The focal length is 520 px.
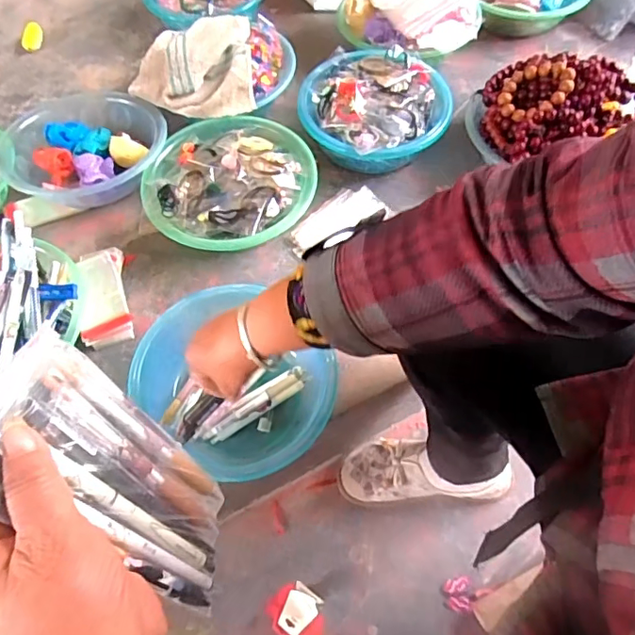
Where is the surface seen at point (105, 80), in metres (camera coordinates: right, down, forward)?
(-0.392, -0.436, 0.938)

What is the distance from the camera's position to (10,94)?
0.940 meters

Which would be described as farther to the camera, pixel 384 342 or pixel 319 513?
pixel 319 513

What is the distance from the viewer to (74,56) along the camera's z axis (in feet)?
3.210

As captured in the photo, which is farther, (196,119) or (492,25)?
(492,25)

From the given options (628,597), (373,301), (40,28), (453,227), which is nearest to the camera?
(628,597)

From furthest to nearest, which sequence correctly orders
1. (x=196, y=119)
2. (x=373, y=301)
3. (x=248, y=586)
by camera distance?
(x=196, y=119) > (x=248, y=586) > (x=373, y=301)

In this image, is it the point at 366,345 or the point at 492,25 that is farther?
the point at 492,25

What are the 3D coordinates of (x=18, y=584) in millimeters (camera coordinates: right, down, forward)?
(-115, 103, 199)

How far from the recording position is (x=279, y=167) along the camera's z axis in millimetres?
723

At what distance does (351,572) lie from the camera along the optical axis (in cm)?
71.5

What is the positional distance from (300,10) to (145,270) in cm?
65.7

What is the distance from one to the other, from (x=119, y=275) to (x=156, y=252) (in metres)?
0.065

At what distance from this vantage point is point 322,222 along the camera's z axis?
748 mm

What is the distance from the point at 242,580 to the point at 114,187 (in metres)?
0.564

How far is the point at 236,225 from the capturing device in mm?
684

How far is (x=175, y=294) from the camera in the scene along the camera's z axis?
713 millimetres

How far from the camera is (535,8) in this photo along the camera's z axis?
2.987ft

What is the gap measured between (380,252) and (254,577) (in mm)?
543

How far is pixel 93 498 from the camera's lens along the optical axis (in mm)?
258

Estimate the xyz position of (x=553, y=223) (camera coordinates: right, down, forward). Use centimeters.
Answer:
(12.5, -5.0, 28.4)

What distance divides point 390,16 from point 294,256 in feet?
1.462

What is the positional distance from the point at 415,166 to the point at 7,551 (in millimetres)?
731
